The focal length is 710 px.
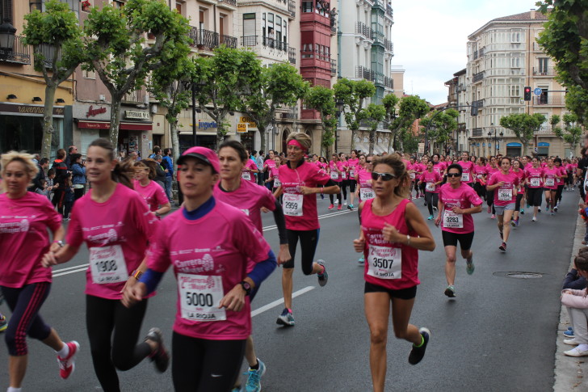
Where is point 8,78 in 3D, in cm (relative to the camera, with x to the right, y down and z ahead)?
(-1083, -444, 2695)

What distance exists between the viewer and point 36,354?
645cm

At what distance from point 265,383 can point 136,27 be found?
63.8 feet

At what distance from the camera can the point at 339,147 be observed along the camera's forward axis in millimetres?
66375

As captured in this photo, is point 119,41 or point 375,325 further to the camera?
point 119,41

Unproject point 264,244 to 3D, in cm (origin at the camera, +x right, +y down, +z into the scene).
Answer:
(-17, 28, 405)

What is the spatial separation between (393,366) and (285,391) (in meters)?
1.19

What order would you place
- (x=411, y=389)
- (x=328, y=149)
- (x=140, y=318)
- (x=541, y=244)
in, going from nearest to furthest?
(x=140, y=318) → (x=411, y=389) → (x=541, y=244) → (x=328, y=149)

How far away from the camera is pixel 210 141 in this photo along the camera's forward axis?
4294 centimetres

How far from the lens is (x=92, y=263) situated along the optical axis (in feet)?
15.8

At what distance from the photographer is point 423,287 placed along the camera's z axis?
995 cm

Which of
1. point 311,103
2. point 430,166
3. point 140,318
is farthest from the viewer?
point 311,103

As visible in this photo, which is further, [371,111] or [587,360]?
[371,111]

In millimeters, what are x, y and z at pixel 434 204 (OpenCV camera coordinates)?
(4107, 260, 20828)

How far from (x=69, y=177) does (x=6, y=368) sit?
12.7 metres

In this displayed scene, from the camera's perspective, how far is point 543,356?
6.64 meters

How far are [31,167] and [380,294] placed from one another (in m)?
2.84

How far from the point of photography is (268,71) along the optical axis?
3712 cm

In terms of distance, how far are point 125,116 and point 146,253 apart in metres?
31.1

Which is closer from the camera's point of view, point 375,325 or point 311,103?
point 375,325

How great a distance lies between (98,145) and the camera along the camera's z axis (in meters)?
4.90

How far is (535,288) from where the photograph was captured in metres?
10.1

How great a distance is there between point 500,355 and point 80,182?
47.1 ft
